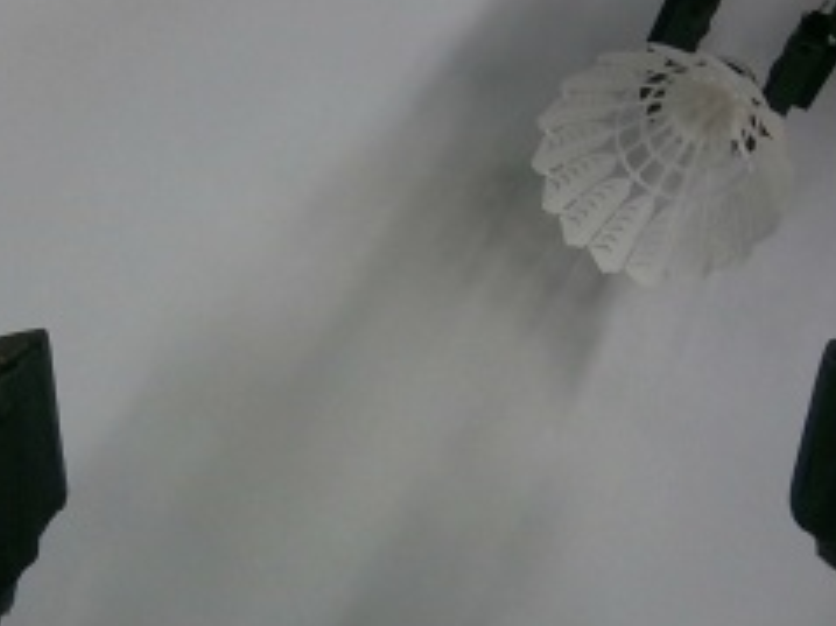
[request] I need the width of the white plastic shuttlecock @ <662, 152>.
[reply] Approximately 6.6cm
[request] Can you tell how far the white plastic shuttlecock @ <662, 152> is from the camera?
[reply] Approximately 22.5cm
